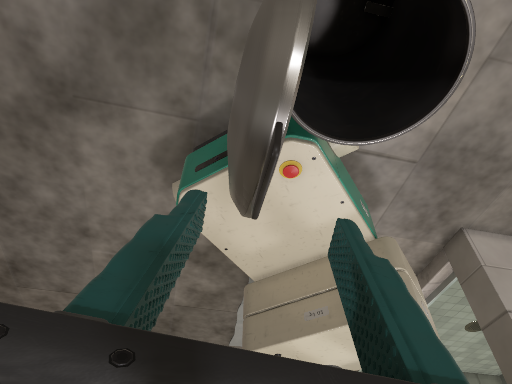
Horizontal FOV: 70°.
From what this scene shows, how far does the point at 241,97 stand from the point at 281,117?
59mm

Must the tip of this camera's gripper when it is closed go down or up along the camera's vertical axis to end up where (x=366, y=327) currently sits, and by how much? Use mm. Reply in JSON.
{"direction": "down", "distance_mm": 30}

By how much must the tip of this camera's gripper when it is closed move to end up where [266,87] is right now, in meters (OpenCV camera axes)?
(0.000, -0.089, 0.039)

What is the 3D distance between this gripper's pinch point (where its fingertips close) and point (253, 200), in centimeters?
7.6

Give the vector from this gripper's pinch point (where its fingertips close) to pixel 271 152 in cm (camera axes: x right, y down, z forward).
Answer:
(0.3, -4.3, 2.5)

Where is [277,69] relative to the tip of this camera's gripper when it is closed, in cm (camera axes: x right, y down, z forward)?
(0.7, -9.9, 3.3)

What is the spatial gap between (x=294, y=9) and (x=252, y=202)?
139 mm

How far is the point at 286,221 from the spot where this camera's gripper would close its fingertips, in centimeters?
65.4

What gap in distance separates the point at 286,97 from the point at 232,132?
3.30 inches

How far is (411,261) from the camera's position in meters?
1.321

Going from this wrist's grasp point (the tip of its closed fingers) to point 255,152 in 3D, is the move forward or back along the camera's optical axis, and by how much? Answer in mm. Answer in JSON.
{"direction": "forward", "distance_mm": 56}

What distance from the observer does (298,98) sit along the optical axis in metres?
0.579

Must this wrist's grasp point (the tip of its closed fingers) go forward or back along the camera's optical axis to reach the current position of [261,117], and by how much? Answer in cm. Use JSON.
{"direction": "forward", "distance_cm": 4.5}

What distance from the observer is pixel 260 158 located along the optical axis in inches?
10.28

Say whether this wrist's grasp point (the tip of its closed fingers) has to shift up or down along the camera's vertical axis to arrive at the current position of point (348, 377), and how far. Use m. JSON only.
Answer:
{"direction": "down", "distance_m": 0.019}

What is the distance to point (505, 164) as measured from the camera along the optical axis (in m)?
1.018

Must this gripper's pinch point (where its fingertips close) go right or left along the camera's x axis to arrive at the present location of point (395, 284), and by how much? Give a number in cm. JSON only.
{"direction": "right", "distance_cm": 4.6}

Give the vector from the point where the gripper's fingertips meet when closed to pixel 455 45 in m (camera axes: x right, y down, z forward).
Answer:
(0.260, -0.214, 0.281)

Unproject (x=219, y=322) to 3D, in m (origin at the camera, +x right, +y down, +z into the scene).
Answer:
(-0.163, 0.583, 1.629)

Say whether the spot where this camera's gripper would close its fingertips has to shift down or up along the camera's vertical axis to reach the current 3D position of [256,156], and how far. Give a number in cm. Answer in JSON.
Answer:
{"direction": "up", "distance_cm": 4.4}
